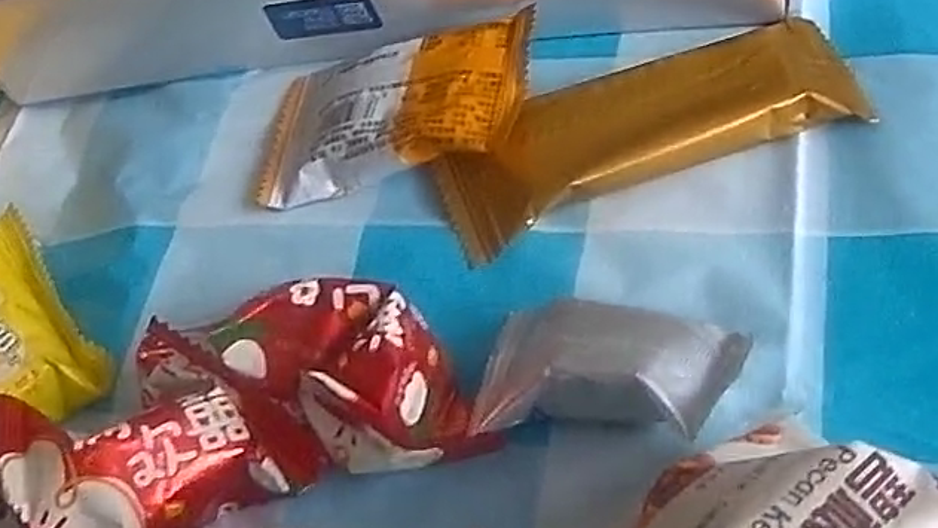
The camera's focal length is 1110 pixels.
> Would a person facing the camera see the orange-white packet at <396, 109> to the right of the gold bar?
yes
> From the camera's view, which side of the gold bar should I push, left or right, to slide it away from the orange-white packet at <396, 109>?
left
> Is less or more of the silver packet at <619, 362> found on the photo's right half than on its left half?
more
